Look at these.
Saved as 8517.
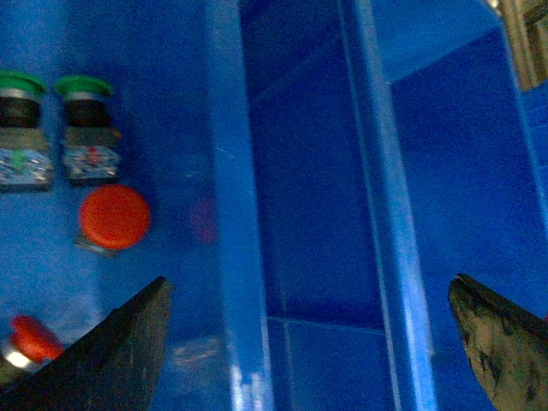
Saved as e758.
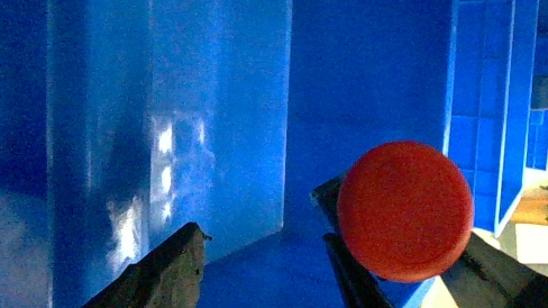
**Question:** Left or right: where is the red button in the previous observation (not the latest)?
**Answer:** left

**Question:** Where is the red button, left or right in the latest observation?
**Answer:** right

